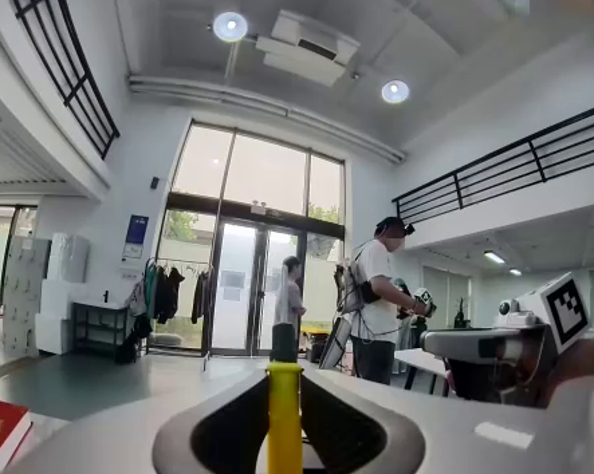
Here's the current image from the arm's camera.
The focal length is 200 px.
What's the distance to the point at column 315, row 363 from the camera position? roughly 307 centimeters
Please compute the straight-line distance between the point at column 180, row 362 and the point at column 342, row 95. roughly 602 centimeters
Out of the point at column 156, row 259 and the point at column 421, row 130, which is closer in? the point at column 156, row 259
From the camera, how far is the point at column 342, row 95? roughly 426 centimeters
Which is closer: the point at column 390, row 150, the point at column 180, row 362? the point at column 180, row 362
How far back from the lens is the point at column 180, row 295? roughly 280 centimeters
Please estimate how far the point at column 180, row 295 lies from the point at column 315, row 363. roughly 257 centimeters
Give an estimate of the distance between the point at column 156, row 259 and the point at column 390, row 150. roughly 526 centimeters
